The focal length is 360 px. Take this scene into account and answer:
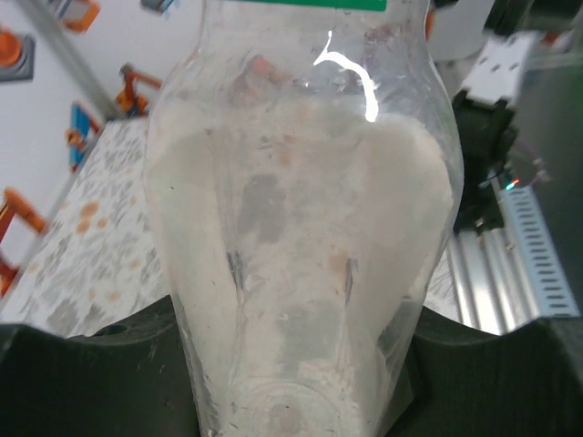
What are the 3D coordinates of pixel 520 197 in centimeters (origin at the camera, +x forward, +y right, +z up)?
(51.9, 34.1, 3.3)

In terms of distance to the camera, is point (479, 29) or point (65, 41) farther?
point (65, 41)

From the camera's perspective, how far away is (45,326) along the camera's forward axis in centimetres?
55.2

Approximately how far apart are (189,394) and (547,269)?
51.0 cm

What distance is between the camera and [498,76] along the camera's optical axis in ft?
1.352

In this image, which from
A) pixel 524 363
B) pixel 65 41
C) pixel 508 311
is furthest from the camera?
pixel 65 41

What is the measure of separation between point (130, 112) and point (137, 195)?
341mm

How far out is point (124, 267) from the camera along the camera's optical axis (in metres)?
0.588

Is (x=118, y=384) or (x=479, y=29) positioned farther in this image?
(x=479, y=29)

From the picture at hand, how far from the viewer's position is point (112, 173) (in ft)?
2.417

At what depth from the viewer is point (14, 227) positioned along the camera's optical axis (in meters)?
0.658

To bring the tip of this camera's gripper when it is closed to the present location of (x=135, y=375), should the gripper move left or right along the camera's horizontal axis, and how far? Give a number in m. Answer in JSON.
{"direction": "left", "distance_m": 0.026}

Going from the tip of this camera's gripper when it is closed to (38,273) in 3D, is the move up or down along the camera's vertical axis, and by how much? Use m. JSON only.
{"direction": "down", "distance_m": 0.076}

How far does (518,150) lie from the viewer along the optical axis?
1.865 ft

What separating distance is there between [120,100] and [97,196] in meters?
0.309

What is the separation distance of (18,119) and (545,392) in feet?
2.845

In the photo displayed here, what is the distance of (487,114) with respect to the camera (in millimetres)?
430

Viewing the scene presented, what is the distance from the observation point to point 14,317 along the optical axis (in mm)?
573

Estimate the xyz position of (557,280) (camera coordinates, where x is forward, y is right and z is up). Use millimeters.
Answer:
(442, 337, -77)

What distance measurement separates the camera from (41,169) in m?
0.722

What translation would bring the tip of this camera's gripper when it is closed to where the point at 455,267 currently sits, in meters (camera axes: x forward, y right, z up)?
(0.328, 0.224, -0.046)

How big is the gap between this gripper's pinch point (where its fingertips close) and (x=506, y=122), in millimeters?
409

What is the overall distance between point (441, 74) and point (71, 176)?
0.819 m

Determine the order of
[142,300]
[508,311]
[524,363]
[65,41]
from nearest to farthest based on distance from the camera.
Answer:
1. [524,363]
2. [508,311]
3. [142,300]
4. [65,41]

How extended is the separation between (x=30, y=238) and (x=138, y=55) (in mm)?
443

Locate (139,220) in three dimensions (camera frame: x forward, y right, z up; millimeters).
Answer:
(642, -268, -3)

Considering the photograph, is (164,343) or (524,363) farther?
(164,343)
